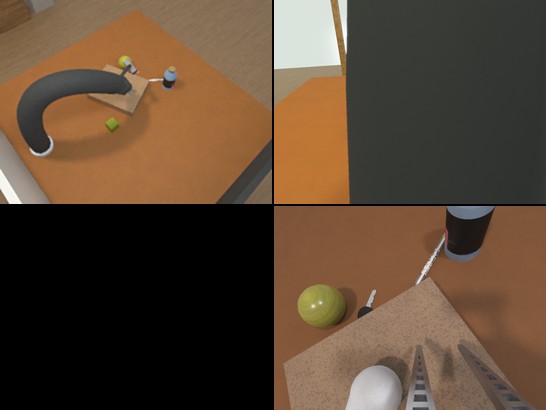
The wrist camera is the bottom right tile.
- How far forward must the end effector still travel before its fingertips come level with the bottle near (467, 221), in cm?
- Approx. 7.0 cm.
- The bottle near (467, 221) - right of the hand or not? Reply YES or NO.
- YES.
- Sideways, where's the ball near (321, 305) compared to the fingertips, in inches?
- 5.6 in left.
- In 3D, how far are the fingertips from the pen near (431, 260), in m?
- Approx. 0.155 m.
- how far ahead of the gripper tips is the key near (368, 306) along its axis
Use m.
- Approx. 0.111 m.
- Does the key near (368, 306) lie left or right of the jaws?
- Left.
